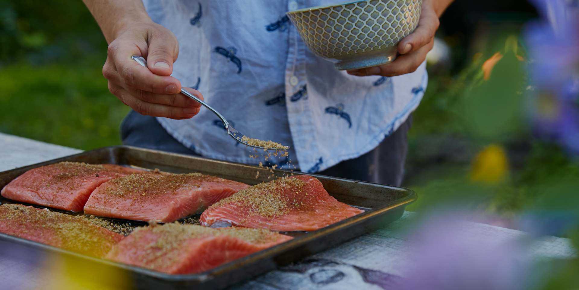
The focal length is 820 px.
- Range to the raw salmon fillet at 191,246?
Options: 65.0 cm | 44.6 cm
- 65.0 cm
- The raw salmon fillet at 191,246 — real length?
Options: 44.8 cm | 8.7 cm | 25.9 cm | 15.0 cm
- 15.0 cm
